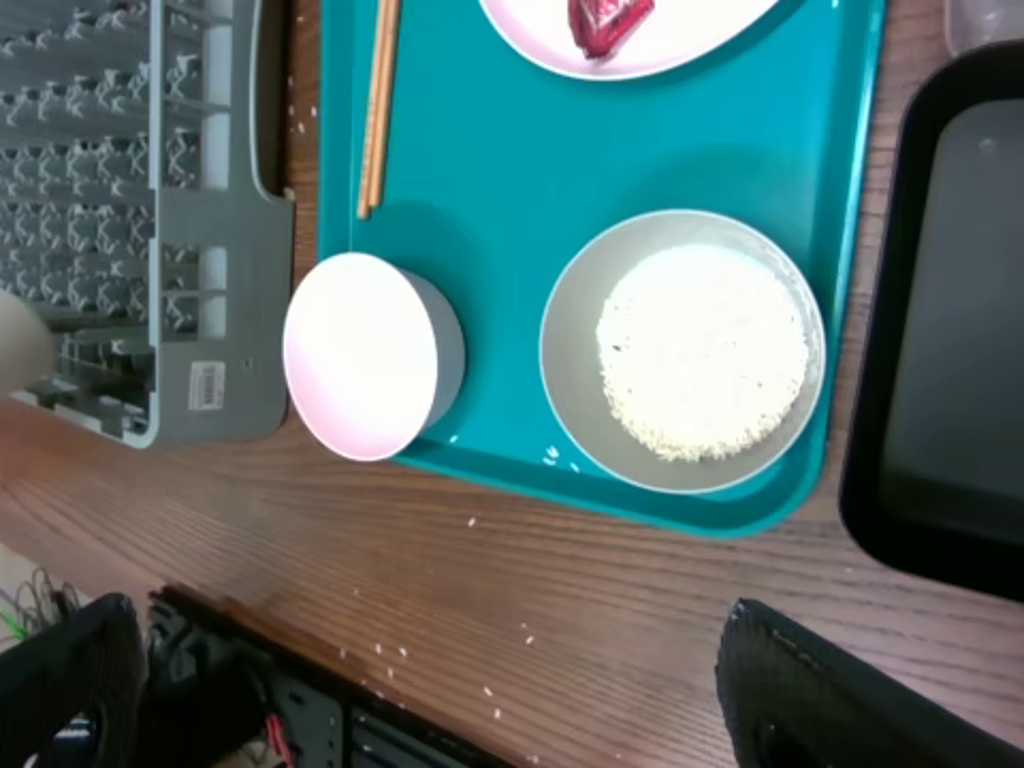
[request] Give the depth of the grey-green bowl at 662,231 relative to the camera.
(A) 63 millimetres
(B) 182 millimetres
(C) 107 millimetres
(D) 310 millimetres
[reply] (D)
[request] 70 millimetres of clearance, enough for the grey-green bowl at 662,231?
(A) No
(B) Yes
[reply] (A)
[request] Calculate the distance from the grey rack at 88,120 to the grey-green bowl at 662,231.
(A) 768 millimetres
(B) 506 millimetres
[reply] (B)
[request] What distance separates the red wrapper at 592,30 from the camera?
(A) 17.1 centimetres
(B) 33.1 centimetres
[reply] (B)
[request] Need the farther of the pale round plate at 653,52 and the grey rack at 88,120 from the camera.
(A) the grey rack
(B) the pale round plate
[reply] (A)
